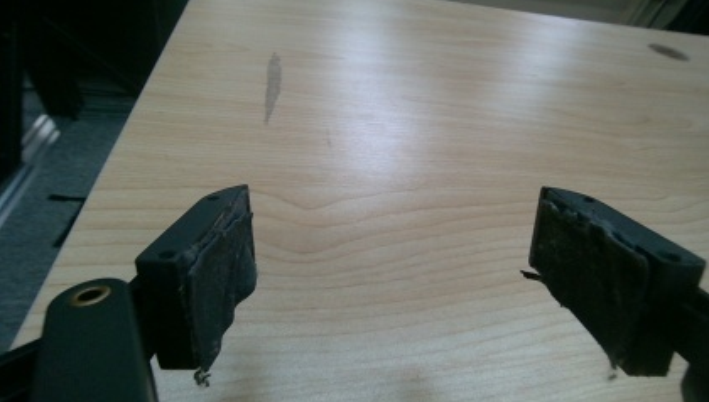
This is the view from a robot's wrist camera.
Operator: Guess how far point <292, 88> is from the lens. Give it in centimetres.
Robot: about 23.9 centimetres
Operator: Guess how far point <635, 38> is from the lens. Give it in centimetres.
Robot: about 47.3 centimetres
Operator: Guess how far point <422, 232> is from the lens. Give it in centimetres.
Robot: about 16.9 centimetres
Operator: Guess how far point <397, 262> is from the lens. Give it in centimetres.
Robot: about 15.5 centimetres
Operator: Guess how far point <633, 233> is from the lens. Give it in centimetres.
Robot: about 7.2 centimetres
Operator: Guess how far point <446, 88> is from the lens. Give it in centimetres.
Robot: about 27.6 centimetres
